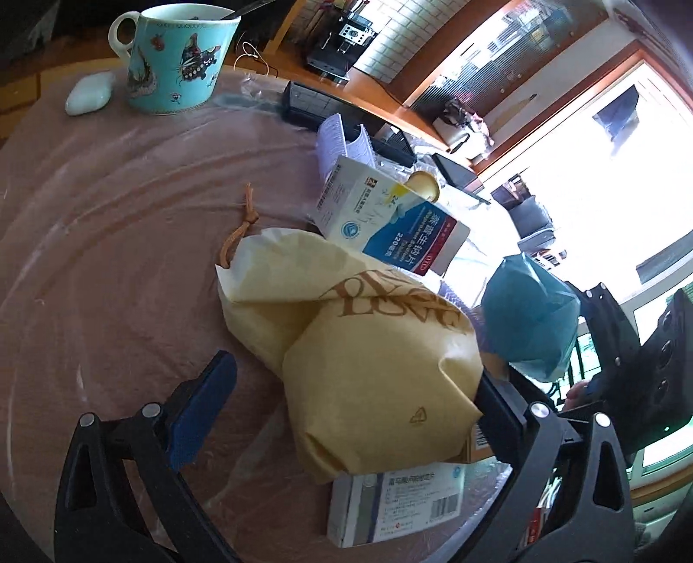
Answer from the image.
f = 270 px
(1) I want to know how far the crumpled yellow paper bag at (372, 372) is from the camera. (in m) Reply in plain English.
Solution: In camera coordinates, the crumpled yellow paper bag at (372, 372) has a depth of 0.074 m.
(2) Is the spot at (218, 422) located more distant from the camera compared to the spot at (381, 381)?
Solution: yes
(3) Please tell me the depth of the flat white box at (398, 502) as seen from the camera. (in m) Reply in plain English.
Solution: From where the picture was taken, the flat white box at (398, 502) is about 0.108 m away.
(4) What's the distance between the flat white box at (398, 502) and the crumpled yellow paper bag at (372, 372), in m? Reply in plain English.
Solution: The vector from the flat white box at (398, 502) to the crumpled yellow paper bag at (372, 372) has a length of 0.101 m.
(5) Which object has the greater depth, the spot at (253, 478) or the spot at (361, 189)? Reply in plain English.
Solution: Given the spot at (253, 478) and the spot at (361, 189), the farther one from the lens is the spot at (361, 189).
